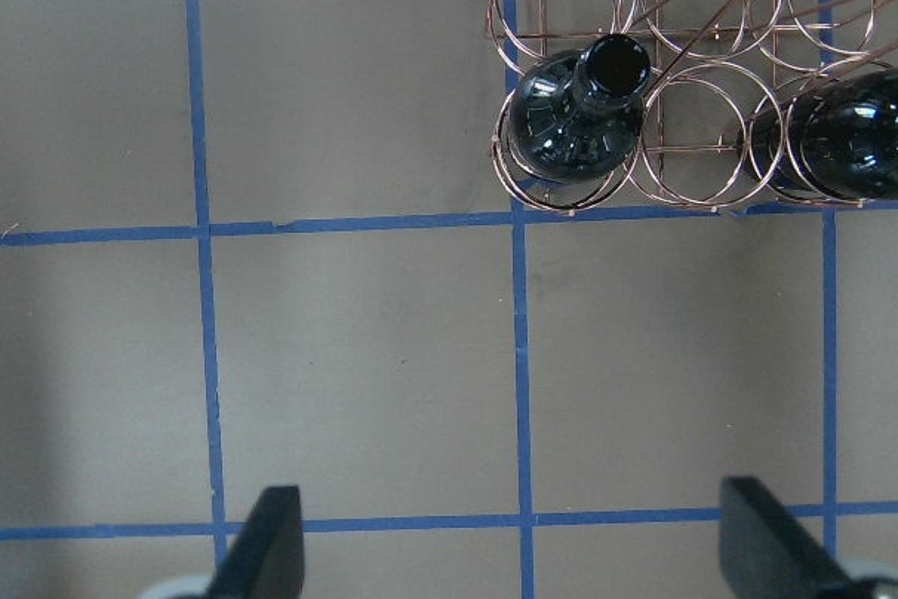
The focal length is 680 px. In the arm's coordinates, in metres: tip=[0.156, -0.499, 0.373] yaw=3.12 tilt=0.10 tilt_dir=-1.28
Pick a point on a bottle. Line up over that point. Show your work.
Bottle: pixel (581, 80)
Where the gripper would land: (487, 317)
Offset right in the image ≈ 0.036 m
Offset up in the image ≈ 0.124 m
Image right, in the arm's axes = (cos(yaw), sin(yaw)) = (cos(3.12), sin(3.12)) = (-1.000, 0.022)
Image up, in the arm's axes = (-sin(yaw), cos(yaw)) = (-0.022, -1.000)
Move = offset right · image right + offset up · image up = 0.036 · (-1.000, 0.022) + 0.124 · (-0.022, -1.000) = (-0.039, -0.123) m
New position = tip + move = (0.156, -0.499) + (-0.039, -0.123) = (0.117, -0.622) m
Length of the move = √((-0.039)² + (-0.123)²) = 0.129 m
Lined up to begin with (within 0.02 m)? 0.129 ≥ 0.02, so no
